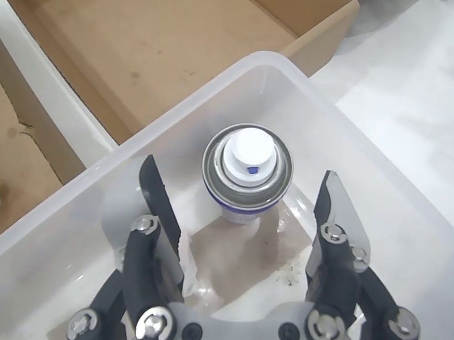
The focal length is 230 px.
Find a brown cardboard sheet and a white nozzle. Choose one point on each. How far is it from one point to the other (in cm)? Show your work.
Brown cardboard sheet: at (149, 21), depth ≈ 24.8 cm
White nozzle: at (250, 154), depth ≈ 8.6 cm
Difference in the image plane ≈ 18.9 cm
Depth difference = 24.8 - 8.6 = 16.2 cm
Distance = sqrt(difference in the image plane^2 + depth difference^2) = sqrt(18.9^2 + 16.2^2) = 24.9 cm
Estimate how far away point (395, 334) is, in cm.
6.6
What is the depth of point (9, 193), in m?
0.19
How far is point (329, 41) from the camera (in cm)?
19.4
